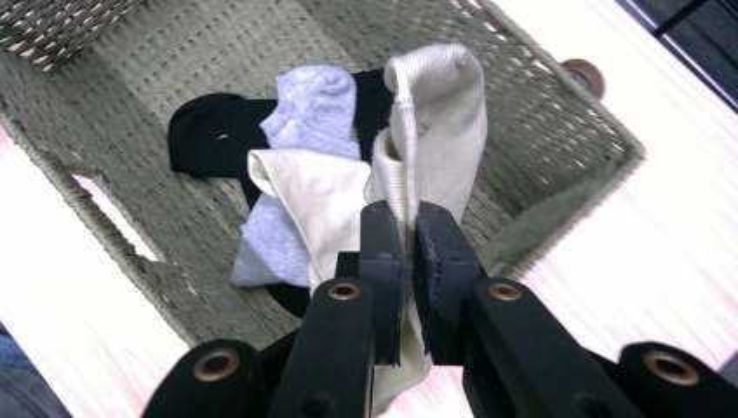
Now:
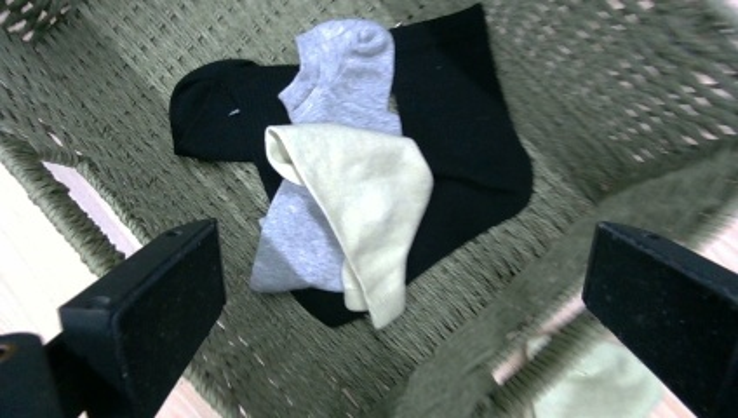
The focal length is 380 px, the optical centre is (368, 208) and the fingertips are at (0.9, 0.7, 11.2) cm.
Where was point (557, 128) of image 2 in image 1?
[486, 156]
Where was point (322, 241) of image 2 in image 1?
[293, 243]
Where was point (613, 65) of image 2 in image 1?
[517, 111]
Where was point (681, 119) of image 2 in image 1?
[564, 153]
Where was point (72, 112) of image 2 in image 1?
[84, 132]
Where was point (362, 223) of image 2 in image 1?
[325, 229]
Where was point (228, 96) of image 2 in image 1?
[218, 123]
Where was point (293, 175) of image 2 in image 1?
[270, 189]
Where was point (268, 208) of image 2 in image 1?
[249, 216]
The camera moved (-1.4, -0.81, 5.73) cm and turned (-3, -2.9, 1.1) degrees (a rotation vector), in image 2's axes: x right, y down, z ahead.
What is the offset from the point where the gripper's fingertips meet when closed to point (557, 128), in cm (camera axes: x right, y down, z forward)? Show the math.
Match in image 1: (486, 156)
Lens distortion: small
Without the rotation = (486, 156) rotated by (3, 2.9, -1.1) degrees = (507, 132)
Shift in x = 507 - 557 = -50 px
Pixels from centre = 507 - 368 = 139 px
Depth = (focal length * move right - pixels from centre * move ahead) / shift = (380 * (-1.4) - 139 * 5.73) / (-50) = (-532 - 796.47) / (-50) = -1328.47 / (-50) = 26.6 cm
Right of the camera: about 13.4 cm
Down from the camera: about -5.7 cm
From the fingertips = (right, down, depth) - fingertips = (13.4, -5.7, 26.6) - (0.9, 0.7, 11.2) = (12.5, -6.4, 15.4) cm
Between the fingers? no
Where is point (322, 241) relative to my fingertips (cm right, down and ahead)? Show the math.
Match in image 1: (293, 243)
Lens distortion: small
Without the rotation = (293, 243) rotated by (3, 2.9, -1.1) degrees = (314, 224)
Shift in y = 224 - 241 = -17 px
Pixels from centre = 224 - 208 = 16 px
Depth = (focal length * move down - pixels from centre * move ahead) / shift = (380 * (-0.81) - 16 * 5.73) / (-17) = (-307.8 - 91.68) / (-17) = -399.48 / (-17) = 23.5 cm
Right of the camera = (x - centre x) * depth / focal length = (322 - 368) * 23.5 / 380 = -2.8 cm
Down from the camera = (y - centre y) * depth / focal length = (241 - 208) * 23.5 / 380 = 2.0 cm
From the fingertips = (right, down, depth) - fingertips = (-2.8, 2.0, 23.5) - (0.9, 0.7, 11.2) = (-3.7, 1.3, 12.3) cm
Between the fingers? no
